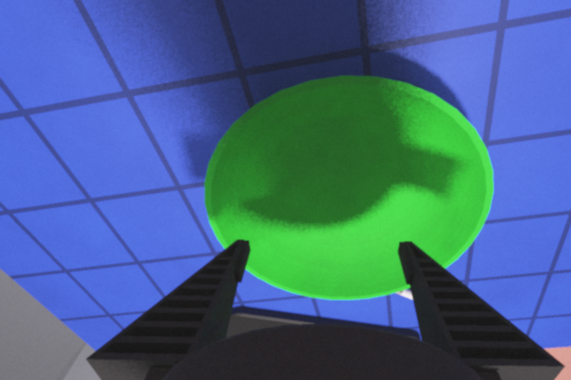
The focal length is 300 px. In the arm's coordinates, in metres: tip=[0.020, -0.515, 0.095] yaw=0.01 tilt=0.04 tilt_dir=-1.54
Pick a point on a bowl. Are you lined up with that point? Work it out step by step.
Bowl: at (347, 185)
Spot straight below the gripper: (324, 184)
Error right in the picture ≈ 0.012 m
Error up in the picture ≈ -0.001 m
Picture right, in the arm's axes = (cos(yaw), sin(yaw)) = (cos(0.01), sin(0.01)) = (1.000, 0.010)
Picture up, in the arm's axes = (-sin(yaw), cos(yaw)) = (-0.010, 1.000)
Move = error right * picture right + error up * picture up = 0.012 * (1.000, 0.010) + (-0.001) * (-0.010, 1.000) = (0.012, -0.001) m
Target = tip + move = (0.020, -0.515) + (0.012, -0.001) = (0.032, -0.516) m
Distance to move = sqrt(0.012^2 + (-0.001)^2) = 0.012 m
Lined up (within 0.02 m)? 0.012 < 0.02, so yes
